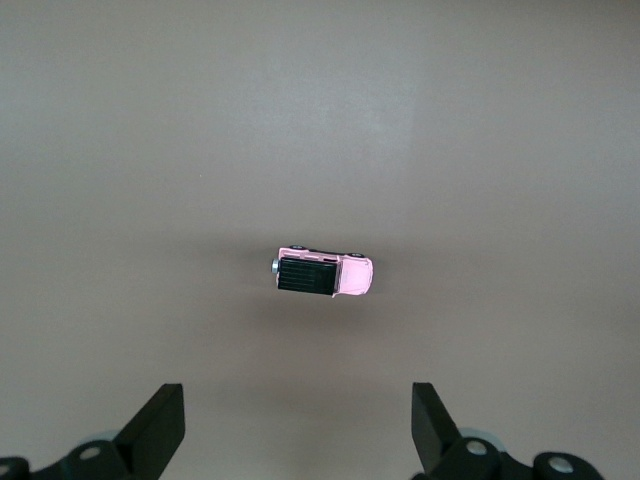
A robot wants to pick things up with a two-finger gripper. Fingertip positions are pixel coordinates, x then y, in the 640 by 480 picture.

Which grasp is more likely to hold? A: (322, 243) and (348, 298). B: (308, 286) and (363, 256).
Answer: A

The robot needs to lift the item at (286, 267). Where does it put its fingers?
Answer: [[319, 295], [326, 244]]

